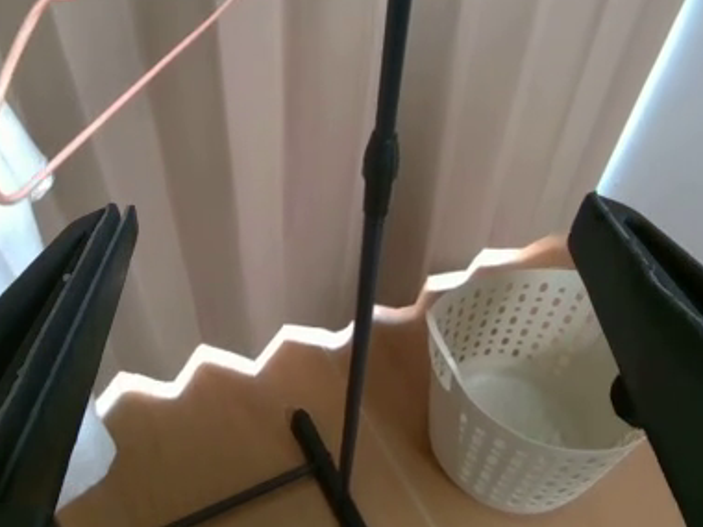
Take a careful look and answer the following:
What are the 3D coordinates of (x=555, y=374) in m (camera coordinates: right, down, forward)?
(0.431, 0.235, 1.333)

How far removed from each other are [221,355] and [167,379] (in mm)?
149

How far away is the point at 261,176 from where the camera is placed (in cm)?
106.9

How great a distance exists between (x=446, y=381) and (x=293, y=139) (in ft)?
1.584

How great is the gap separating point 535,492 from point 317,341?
582 mm

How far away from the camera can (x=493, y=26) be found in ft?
3.508

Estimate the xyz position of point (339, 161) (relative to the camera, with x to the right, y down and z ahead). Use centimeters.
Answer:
(-2.5, -18.8, 111.1)

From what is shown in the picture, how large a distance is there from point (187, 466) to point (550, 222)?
1.066m

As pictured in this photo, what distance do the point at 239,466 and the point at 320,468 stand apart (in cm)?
16.5

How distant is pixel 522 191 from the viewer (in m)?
1.453

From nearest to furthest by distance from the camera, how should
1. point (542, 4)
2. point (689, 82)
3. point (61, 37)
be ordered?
point (61, 37) → point (542, 4) → point (689, 82)

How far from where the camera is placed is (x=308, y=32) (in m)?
0.913

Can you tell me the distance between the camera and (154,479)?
1.181m

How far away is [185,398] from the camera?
1.313 meters

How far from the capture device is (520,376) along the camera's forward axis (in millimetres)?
1371

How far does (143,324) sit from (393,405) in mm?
564

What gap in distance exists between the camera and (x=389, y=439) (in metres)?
1.283

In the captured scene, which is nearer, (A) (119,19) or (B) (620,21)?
(A) (119,19)

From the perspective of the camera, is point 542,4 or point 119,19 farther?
point 542,4

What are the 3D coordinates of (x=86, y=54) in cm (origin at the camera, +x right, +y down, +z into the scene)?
(-35.5, -27.9, 77.5)

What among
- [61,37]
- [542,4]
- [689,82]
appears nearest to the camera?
[61,37]

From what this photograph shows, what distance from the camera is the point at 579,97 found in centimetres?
131.8
